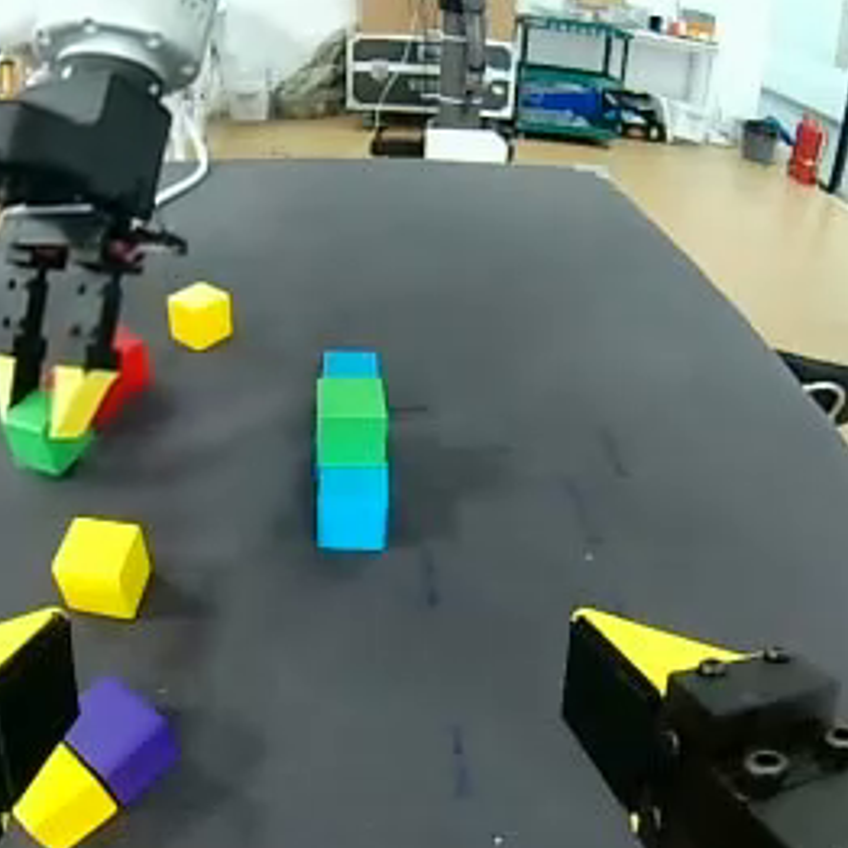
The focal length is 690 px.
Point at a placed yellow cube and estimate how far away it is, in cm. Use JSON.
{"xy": [69, 801], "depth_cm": 17.3}
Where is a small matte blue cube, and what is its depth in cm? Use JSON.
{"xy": [347, 493], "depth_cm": 29.4}
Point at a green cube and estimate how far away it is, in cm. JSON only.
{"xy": [347, 402], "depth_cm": 30.1}
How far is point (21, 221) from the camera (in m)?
0.323
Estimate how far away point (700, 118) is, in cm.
411.1
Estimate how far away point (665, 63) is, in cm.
407.9
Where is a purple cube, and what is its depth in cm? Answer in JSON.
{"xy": [124, 742], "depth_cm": 19.2}
